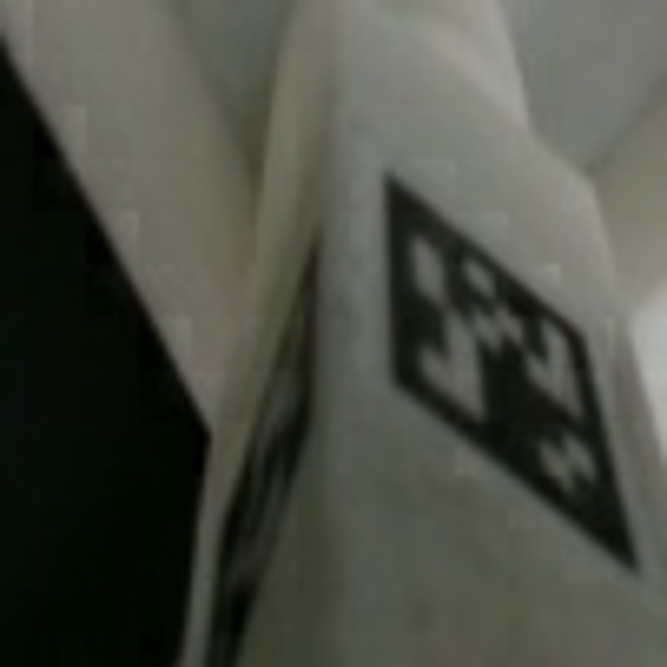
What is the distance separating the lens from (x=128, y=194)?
0.383 feet

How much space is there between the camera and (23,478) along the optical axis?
0.528 ft

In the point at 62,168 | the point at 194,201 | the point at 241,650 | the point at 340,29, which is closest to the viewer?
the point at 241,650

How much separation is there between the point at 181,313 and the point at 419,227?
0.05 m

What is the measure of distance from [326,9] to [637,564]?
2.07 inches

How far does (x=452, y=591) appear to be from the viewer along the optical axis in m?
0.07

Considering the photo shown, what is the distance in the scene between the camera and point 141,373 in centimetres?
15.6

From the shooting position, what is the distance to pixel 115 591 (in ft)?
0.54

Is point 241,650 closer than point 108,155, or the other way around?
point 241,650

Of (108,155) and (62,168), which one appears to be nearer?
(108,155)

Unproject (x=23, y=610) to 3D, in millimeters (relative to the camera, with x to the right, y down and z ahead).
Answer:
(-46, 23, 167)

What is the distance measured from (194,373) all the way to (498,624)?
2.46 inches

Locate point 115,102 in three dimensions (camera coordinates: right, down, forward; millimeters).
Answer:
(-23, -14, 117)

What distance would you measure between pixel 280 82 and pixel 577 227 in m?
0.05

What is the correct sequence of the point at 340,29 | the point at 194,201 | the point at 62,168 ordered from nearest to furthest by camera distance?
1. the point at 340,29
2. the point at 194,201
3. the point at 62,168

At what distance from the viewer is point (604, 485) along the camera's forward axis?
0.07 meters

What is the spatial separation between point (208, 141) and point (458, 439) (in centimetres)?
7.1

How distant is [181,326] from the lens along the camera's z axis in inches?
4.73

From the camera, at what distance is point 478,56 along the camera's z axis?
4.57 inches

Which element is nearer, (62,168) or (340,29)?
(340,29)

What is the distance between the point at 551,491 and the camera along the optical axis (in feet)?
0.24

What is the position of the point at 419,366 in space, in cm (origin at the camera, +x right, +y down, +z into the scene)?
(0.6, 0.1, 6.8)

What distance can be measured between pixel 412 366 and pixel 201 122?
0.07 m
